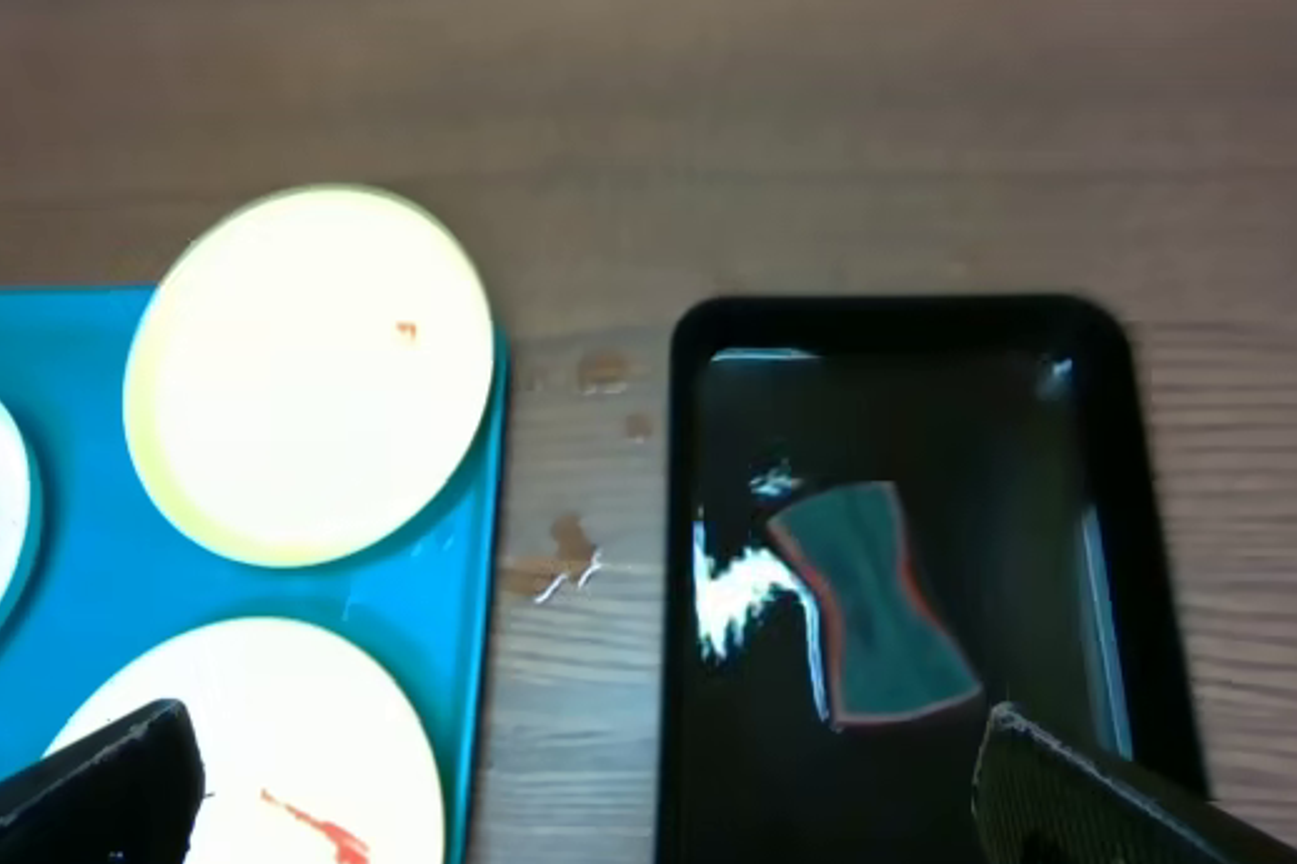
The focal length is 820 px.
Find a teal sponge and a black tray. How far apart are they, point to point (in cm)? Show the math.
Teal sponge: at (867, 602), depth ≈ 31.0 cm
Black tray: at (742, 727), depth ≈ 32.5 cm
Difference in the image plane ≈ 6.9 cm
Depth difference = 32.5 - 31.0 = 1.5 cm
Total distance = √(difference in the image plane² + depth difference²) = √(6.9² + 1.5²) = 7.1 cm
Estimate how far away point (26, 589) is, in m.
0.40
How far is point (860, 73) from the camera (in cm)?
43.2
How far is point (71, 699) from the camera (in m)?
0.37
